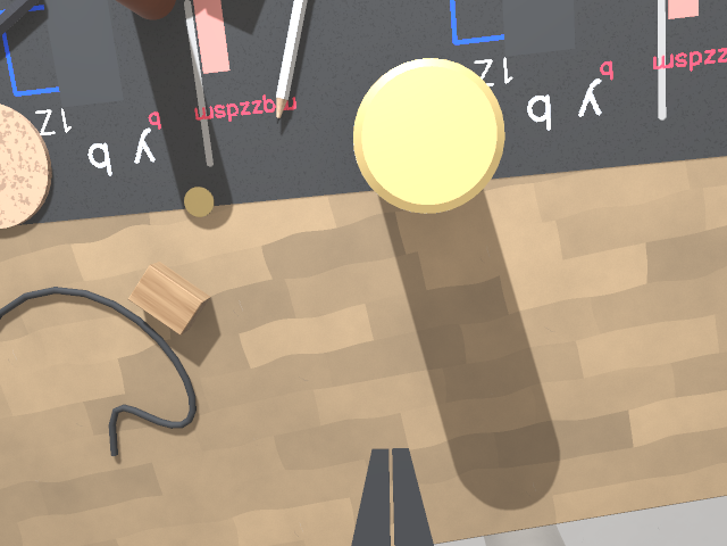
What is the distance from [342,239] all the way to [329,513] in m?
0.203

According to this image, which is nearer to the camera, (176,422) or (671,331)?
(671,331)

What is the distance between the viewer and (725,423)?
0.374 metres

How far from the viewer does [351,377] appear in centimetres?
38.4

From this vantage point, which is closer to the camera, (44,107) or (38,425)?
(44,107)

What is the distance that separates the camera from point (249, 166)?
0.363m

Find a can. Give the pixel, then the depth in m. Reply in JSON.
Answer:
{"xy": [428, 135], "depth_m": 0.235}

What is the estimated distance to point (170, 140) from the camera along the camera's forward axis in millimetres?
363

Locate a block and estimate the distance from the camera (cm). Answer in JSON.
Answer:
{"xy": [169, 297], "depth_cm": 36.5}

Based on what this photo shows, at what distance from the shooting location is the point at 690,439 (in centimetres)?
37.7

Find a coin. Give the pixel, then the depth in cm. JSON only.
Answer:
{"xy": [199, 201], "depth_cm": 36.7}

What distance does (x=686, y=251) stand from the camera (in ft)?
1.167

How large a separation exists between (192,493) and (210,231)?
19.7 centimetres

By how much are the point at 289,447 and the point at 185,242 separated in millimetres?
164

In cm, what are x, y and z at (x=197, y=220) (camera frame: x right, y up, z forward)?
(-11.3, 3.6, 37.2)

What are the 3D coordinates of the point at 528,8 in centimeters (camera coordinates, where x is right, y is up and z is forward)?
(10.2, 16.3, 33.6)

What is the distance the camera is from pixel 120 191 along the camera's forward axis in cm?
37.1

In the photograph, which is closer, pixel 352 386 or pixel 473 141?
pixel 473 141

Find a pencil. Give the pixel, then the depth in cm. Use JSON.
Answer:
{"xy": [290, 56], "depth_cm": 34.2}

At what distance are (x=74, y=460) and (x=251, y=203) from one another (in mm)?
238

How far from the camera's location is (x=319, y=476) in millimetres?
399
